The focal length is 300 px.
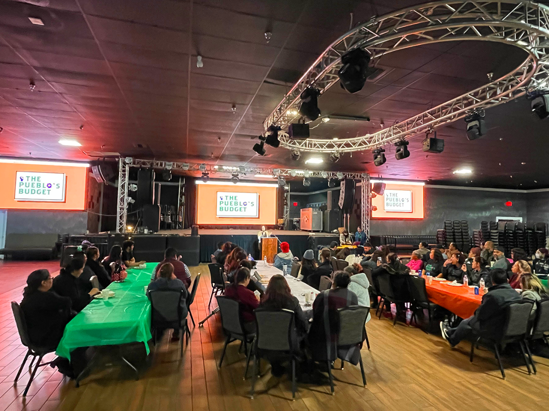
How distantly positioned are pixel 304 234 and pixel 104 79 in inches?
390

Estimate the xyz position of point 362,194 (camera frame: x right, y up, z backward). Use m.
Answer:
(3.78, 0.45, -12.98)

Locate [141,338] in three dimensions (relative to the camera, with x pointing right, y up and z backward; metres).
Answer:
(-1.27, -1.27, -2.88)

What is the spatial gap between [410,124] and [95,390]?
6734mm

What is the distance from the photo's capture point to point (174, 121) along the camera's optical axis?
6543 millimetres

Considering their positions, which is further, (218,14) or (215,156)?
(215,156)

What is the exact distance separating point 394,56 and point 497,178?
43.1 feet

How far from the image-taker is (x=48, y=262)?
1074cm

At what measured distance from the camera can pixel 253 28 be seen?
3332 millimetres

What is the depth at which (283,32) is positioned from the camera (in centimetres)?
339

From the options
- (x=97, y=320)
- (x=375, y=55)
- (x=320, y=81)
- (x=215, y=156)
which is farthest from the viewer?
(x=215, y=156)

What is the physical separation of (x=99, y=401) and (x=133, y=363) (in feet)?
2.36

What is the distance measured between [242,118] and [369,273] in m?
3.97

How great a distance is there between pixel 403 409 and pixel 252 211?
11.9 metres

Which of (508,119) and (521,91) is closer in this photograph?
(521,91)

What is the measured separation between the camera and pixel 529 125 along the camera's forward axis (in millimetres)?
6426

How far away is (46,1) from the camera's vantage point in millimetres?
2914

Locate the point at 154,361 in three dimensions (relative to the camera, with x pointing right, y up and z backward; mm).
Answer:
(-1366, -1775, -3434)

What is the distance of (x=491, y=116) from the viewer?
5.94 metres

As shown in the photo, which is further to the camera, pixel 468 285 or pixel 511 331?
pixel 468 285

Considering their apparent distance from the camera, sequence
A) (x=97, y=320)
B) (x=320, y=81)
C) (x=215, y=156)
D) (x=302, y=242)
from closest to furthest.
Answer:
1. (x=97, y=320)
2. (x=320, y=81)
3. (x=215, y=156)
4. (x=302, y=242)

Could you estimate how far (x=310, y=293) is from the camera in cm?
356

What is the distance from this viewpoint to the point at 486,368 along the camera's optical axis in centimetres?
339
